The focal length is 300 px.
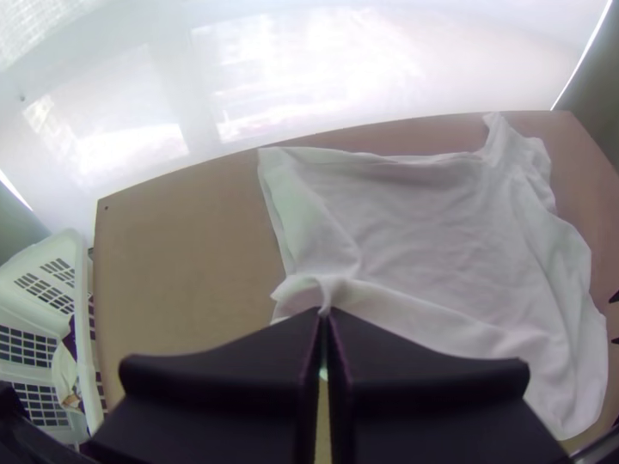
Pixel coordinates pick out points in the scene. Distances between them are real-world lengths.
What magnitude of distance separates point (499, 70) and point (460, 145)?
0.497 m

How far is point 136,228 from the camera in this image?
0.399 m

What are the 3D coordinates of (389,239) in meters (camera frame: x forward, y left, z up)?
(0.382, -0.105, -0.009)

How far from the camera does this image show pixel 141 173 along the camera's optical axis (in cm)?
67.8

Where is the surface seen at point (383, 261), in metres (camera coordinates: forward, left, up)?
(0.367, -0.093, -0.038)

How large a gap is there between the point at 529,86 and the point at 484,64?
0.916ft

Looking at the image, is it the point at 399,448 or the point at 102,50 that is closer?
the point at 399,448

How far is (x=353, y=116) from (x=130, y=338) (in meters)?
0.716

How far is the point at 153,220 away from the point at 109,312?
153 millimetres

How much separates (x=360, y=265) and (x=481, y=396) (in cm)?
32.9

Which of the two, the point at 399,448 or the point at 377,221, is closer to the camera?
the point at 399,448

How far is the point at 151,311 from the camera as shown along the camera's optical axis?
13.39 inches

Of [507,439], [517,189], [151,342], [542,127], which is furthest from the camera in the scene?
[542,127]

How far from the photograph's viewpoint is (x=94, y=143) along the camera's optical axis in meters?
0.541

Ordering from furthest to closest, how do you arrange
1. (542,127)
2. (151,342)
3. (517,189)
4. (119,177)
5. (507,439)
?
(119,177) → (542,127) → (517,189) → (151,342) → (507,439)

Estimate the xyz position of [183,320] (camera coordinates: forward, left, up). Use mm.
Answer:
(336, 158, -110)

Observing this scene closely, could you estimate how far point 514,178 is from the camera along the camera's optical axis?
1.307 feet

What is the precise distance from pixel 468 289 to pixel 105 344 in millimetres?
498

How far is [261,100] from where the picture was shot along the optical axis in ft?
2.088

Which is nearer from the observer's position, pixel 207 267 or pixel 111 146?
pixel 207 267

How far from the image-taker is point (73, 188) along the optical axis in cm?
61.4

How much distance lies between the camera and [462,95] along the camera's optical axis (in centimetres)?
75.1

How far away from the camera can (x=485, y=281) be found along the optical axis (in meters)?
0.349
